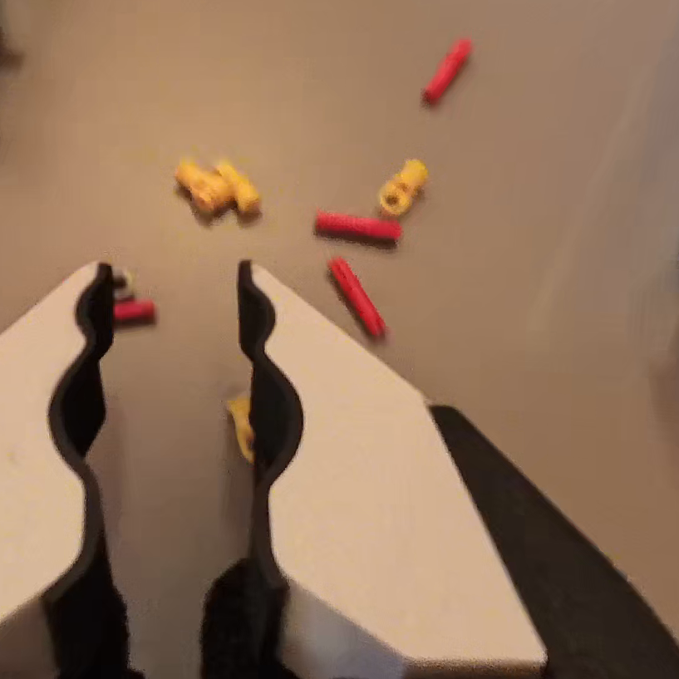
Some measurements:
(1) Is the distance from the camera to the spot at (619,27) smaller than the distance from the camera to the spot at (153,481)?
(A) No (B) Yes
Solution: (A)
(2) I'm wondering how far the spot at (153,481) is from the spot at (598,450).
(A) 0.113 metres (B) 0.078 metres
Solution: (A)
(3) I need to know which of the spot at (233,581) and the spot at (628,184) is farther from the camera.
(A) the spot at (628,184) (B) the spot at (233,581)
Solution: (A)
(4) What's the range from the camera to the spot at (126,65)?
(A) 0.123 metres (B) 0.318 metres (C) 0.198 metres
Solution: (C)
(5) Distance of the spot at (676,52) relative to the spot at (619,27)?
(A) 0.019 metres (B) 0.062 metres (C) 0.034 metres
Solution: (A)
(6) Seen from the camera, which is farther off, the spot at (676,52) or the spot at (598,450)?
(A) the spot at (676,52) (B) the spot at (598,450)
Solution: (A)
